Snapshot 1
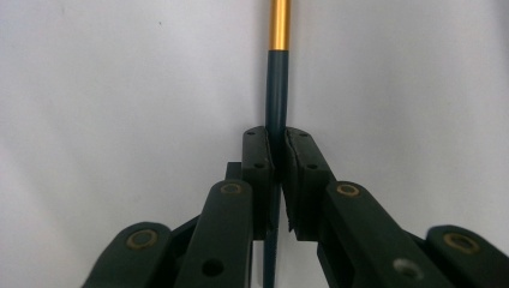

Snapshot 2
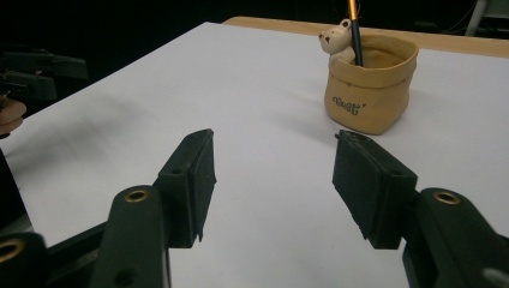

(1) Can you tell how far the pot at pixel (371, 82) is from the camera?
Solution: 23.0 cm
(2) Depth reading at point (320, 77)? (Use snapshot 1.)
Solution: 10.3 cm
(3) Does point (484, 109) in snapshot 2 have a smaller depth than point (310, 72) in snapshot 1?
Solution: nope
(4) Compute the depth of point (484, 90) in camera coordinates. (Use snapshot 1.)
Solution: 10.5 cm
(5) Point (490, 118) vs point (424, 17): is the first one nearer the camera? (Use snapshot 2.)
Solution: yep
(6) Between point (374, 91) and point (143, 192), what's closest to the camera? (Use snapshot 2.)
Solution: point (143, 192)
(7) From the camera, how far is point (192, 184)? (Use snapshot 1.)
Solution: 11.4 cm
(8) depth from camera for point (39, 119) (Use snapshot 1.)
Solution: 10.6 cm
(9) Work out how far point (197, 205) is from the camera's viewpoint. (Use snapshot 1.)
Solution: 11.6 cm
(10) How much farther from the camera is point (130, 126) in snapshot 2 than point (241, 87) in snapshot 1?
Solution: 28.0 cm
